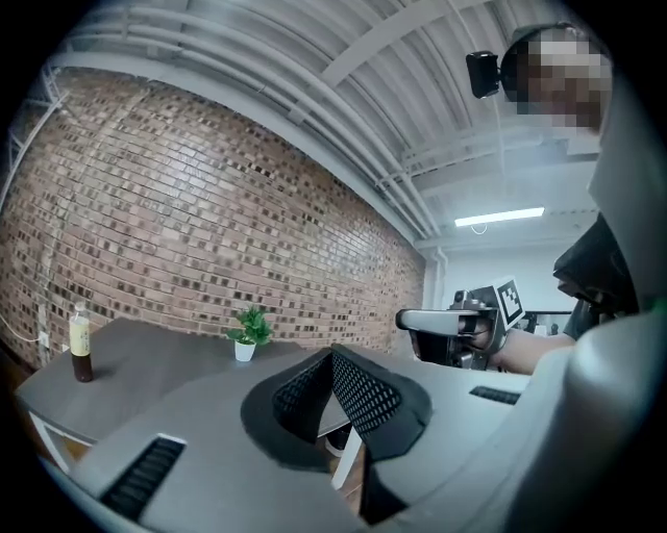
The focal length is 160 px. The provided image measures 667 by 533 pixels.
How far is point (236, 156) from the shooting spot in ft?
2.906

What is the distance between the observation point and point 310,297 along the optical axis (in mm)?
1277

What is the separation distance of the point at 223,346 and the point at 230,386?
388mm

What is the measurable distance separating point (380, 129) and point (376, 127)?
0.053 m

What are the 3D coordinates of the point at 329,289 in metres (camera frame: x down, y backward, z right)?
(0.232, -1.424, -0.030)

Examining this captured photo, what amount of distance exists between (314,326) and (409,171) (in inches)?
78.04

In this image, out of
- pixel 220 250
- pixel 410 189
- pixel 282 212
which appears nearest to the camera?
pixel 220 250

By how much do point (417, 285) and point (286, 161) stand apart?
9.946 ft

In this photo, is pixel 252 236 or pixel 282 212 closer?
pixel 252 236

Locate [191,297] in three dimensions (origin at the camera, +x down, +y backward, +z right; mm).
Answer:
(191, -724, -828)

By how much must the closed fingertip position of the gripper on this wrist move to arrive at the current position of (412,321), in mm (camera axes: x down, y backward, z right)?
(10, -50, 80)

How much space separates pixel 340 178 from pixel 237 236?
1199mm

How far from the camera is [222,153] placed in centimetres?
82.0

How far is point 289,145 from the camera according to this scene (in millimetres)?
1164

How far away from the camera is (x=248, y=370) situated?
1.921ft

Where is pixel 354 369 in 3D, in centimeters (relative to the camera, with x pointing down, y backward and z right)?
(5.8, -7.7, 1.2)

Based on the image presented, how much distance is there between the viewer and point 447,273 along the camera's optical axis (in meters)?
2.774

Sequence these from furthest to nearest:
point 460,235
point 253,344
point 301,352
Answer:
point 460,235, point 301,352, point 253,344

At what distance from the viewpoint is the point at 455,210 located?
7.462ft

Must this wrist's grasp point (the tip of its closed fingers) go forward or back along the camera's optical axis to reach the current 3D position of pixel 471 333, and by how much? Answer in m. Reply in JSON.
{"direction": "forward", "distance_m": 0.028}

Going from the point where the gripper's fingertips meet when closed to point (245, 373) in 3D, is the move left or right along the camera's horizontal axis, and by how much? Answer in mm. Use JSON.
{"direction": "left", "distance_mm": 392}

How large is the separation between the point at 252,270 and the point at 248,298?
0.624ft

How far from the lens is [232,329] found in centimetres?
87.4

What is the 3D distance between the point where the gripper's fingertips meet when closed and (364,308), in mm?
1739

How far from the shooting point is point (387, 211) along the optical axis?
2164mm

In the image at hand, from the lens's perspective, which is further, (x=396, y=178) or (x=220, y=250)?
(x=396, y=178)

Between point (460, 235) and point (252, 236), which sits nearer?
point (252, 236)
